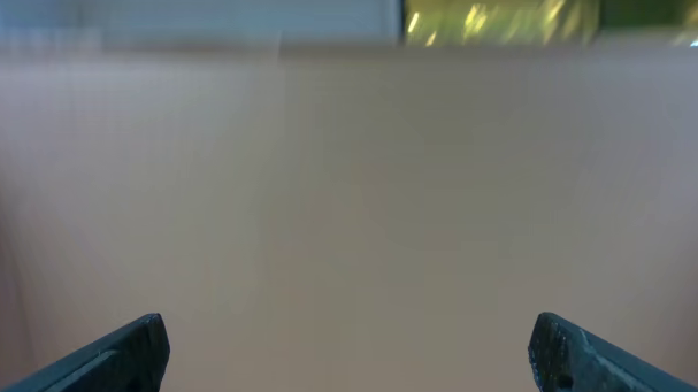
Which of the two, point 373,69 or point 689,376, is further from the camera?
point 689,376

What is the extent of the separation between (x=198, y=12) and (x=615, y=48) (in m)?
2.12

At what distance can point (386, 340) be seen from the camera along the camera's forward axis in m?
0.69

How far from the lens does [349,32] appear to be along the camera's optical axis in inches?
84.73

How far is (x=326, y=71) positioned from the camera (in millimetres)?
618

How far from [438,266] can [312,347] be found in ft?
0.90

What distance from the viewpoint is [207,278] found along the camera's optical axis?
0.65 m

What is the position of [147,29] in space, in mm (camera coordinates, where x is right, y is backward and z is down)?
(-1147, -2129, -951)

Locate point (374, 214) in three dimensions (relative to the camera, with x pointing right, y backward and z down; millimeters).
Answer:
(44, -654, 32)

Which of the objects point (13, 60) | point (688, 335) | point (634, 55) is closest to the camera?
point (13, 60)

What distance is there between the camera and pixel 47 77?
590 millimetres

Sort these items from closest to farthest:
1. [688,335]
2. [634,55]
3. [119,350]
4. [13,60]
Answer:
[119,350] < [13,60] < [634,55] < [688,335]

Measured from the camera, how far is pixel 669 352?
2.397 feet

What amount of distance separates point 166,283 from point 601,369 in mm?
693

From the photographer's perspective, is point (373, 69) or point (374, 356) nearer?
point (373, 69)

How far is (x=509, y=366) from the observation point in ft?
2.33

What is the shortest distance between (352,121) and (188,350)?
1.640 feet

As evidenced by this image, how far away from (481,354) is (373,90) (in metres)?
0.53

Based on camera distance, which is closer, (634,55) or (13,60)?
(13,60)

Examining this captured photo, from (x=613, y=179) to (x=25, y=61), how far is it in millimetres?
1012

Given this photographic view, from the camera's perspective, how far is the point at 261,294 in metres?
0.66

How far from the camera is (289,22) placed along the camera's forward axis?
213.5cm

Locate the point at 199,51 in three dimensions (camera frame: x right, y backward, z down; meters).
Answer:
(-0.241, -0.603, -0.233)
